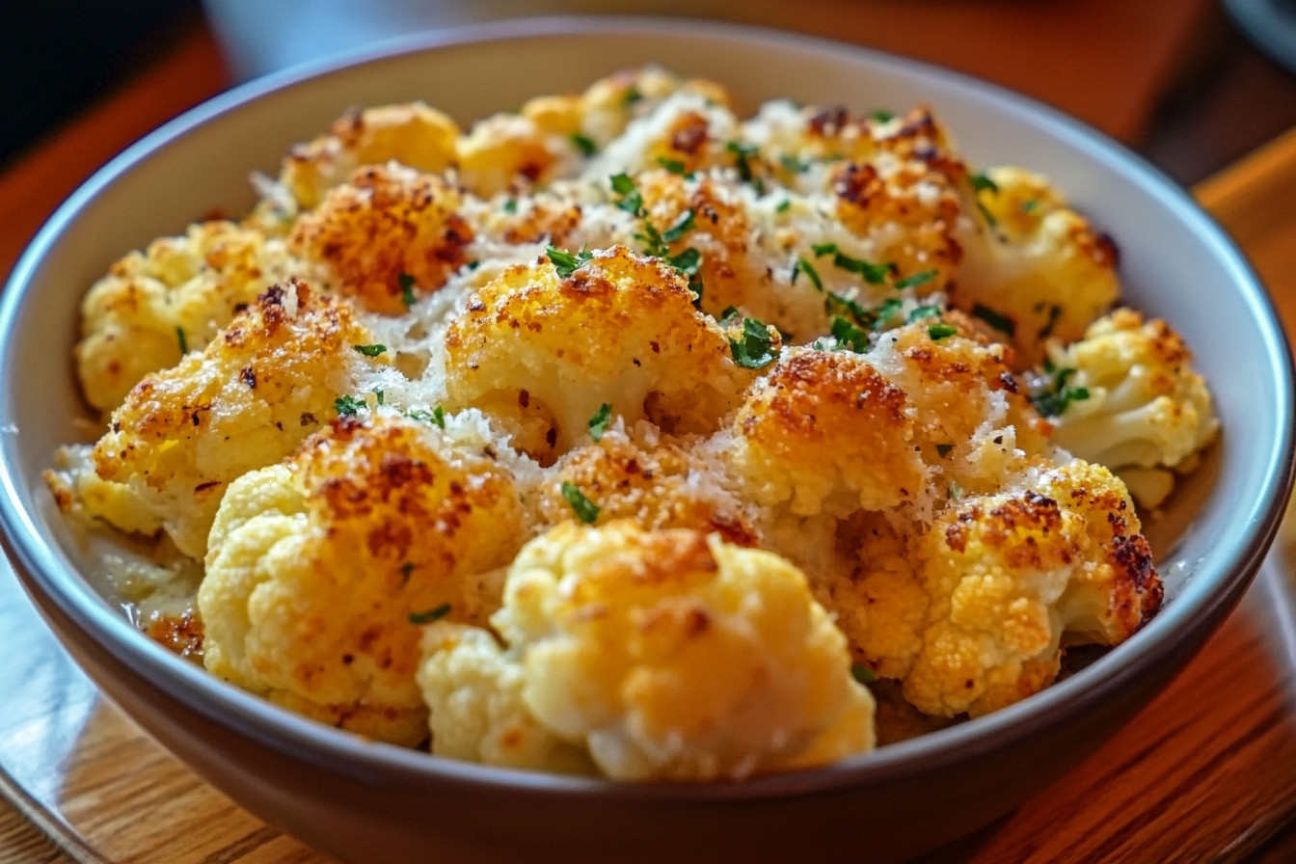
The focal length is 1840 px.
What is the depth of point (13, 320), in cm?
27.2
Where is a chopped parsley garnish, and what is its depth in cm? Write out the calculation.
Pixel: (853, 263)
Opposite edges: (812, 246), (885, 278)
Size in the image = sqrt((885 - 812)**2 + (278 - 246)**2) = 80 px
Real size ~ 1.2 cm
Depth = focal length * real size / size in the image = 1840 * 1.2 / 80 = 27.6 cm
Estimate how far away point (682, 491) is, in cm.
22.5
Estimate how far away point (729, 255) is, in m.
0.269
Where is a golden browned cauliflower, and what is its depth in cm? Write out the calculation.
Pixel: (666, 659)
Opposite edges: (433, 642), (873, 701)
Size in the image = sqrt((873 - 433)**2 + (701 - 642)**2) = 444 px
Real size ~ 4.8 cm
Depth = focal length * real size / size in the image = 1840 * 4.8 / 444 = 19.9 cm
